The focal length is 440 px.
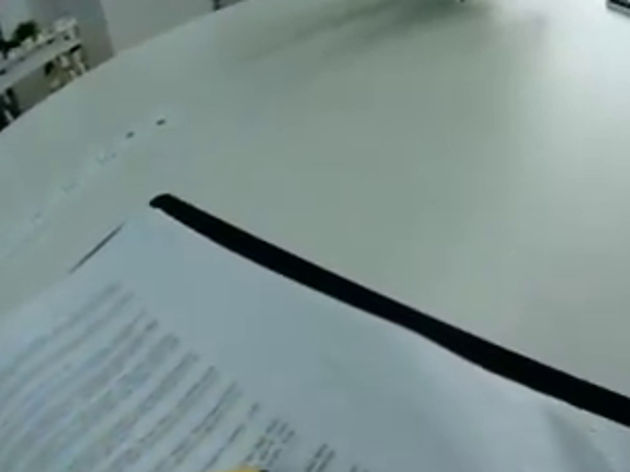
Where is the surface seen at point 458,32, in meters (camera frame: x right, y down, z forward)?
(0.153, -0.246, 0.462)

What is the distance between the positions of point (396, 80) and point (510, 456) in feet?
1.065

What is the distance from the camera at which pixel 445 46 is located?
0.419 m

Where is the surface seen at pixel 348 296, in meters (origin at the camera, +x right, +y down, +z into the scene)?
(0.014, 0.025, 0.183)

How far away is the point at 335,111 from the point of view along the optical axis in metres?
0.330

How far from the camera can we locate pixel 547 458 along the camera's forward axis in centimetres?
10.0

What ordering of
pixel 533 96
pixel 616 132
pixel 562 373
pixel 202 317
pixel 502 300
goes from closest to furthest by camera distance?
pixel 562 373 < pixel 502 300 < pixel 202 317 < pixel 616 132 < pixel 533 96

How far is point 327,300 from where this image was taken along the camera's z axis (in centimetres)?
17.5

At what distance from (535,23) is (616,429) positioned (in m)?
0.543

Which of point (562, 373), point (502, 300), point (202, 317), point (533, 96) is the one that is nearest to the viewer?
point (562, 373)

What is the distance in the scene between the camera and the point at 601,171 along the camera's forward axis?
0.702 feet

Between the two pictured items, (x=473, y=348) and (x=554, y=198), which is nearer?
(x=473, y=348)

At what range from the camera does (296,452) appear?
12.8 cm

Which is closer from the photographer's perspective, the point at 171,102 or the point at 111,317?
the point at 111,317

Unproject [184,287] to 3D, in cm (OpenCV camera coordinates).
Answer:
(-6.4, 2.3, 20.4)

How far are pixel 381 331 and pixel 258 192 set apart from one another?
0.136 m

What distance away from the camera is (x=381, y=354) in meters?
0.148

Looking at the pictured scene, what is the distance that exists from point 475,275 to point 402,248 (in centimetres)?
3.7

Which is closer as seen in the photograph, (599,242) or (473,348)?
(473,348)

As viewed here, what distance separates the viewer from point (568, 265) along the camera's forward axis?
0.169 metres

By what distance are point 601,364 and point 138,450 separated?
17.7cm

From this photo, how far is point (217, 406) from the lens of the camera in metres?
0.149
